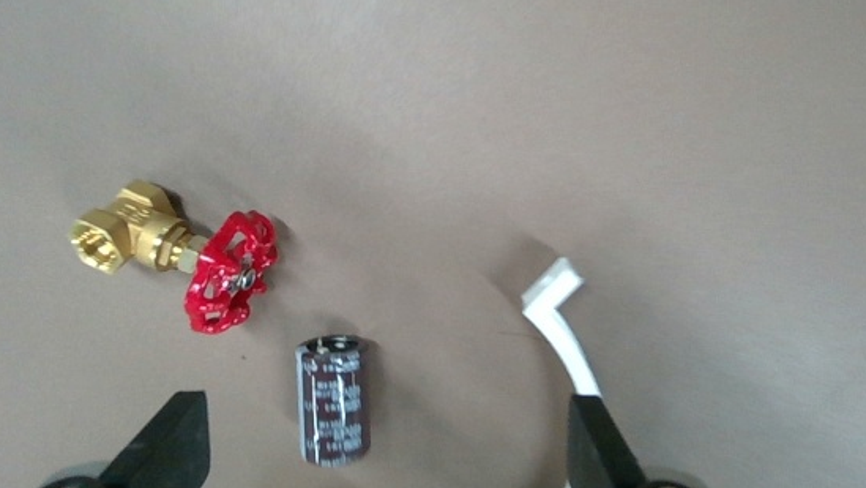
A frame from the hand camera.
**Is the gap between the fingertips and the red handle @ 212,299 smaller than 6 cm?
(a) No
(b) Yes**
a

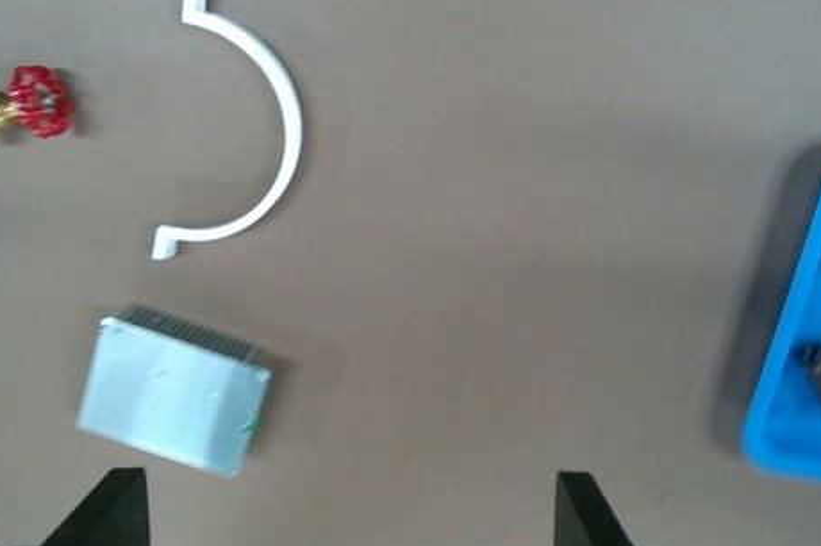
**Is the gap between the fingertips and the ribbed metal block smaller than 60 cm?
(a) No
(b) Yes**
b

